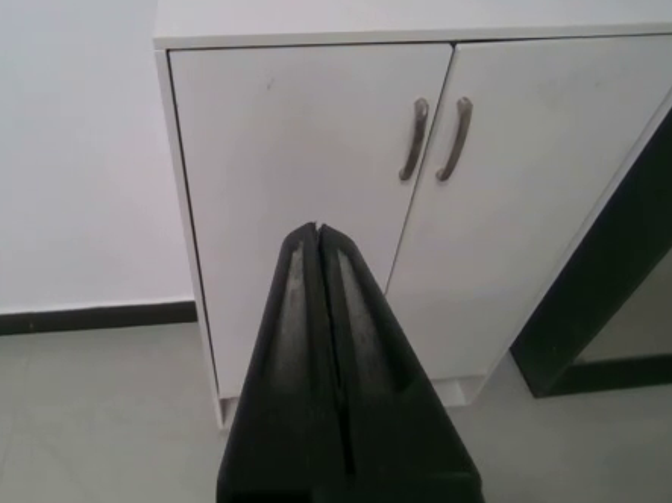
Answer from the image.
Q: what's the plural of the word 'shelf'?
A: the plural of 'shelf' is 'shelves'.
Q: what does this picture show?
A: a black gripper pointing toward a closed white two-door cabinet that stands on a pale floor.
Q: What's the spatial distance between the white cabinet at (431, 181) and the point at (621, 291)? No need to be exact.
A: Close to 46 centimeters.
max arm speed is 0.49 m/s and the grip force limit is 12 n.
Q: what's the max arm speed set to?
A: the max arm speed is 0.49 m/s.
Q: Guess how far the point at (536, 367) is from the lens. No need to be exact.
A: 107 centimeters, roughly.
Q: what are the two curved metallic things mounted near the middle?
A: door handles
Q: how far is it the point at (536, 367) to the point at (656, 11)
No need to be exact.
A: ~74 centimeters
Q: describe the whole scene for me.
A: a white cabinet with two doors stands against a white wall with a dark baseboard, on a light grey floor. black gripper fingers come up from the bottom of the view, and there's a dark frame-like structure on the right.
